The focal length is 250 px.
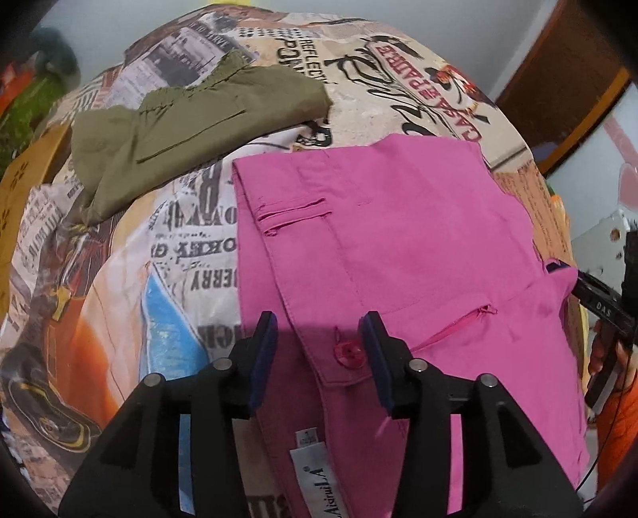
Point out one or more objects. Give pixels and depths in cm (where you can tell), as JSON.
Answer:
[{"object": "pink button", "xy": [348, 353], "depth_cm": 11.3}, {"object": "newspaper-print cover", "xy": [191, 255], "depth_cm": 14.5}, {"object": "white label", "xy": [319, 478]}]

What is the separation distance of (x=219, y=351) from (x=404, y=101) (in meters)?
0.34

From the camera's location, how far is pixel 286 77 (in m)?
0.20

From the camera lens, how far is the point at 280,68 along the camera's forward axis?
21.6 centimetres

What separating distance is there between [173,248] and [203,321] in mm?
61

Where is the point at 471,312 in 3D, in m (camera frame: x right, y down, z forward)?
(0.100, 0.038, 0.138)

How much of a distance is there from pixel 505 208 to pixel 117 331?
1.231ft

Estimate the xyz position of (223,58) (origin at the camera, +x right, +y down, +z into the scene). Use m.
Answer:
(-0.130, -0.266, 0.229)

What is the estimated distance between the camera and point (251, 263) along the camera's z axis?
13.6 centimetres

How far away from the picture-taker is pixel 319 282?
0.433 ft

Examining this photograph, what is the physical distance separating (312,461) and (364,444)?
0.03 metres

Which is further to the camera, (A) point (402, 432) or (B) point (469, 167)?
(B) point (469, 167)

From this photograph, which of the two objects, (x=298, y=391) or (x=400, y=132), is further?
(x=400, y=132)

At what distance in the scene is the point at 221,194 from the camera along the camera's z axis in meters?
0.17

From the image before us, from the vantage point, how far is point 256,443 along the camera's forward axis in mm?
89

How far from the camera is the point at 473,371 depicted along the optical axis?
0.12 meters

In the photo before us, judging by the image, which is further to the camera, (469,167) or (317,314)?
(469,167)

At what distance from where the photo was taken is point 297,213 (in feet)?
0.51
